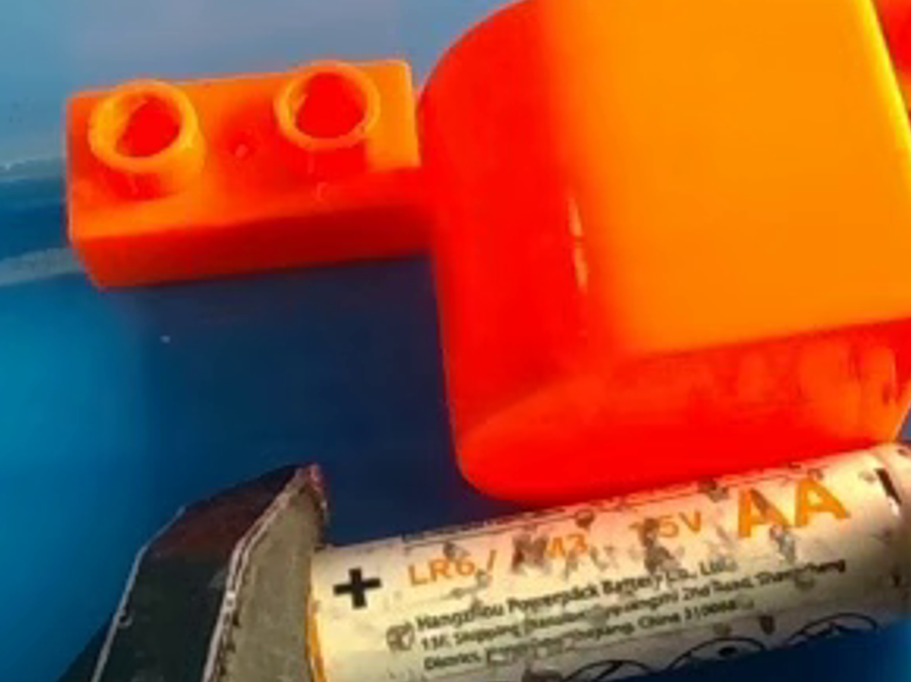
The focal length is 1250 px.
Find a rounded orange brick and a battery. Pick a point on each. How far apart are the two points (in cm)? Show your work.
Rounded orange brick: pixel (692, 237), depth ≈ 8.0 cm
Battery: pixel (620, 589), depth ≈ 9.0 cm
Offset across the image ≈ 2.4 cm
Depth offset = 9.0 - 8.0 = 1.0 cm
Total distance = √(offset across the image² + depth offset²) = √(2.4² + 1.0²) = 2.6 cm
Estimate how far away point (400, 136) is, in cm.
10.8
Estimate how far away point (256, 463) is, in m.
0.11
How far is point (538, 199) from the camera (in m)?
0.08
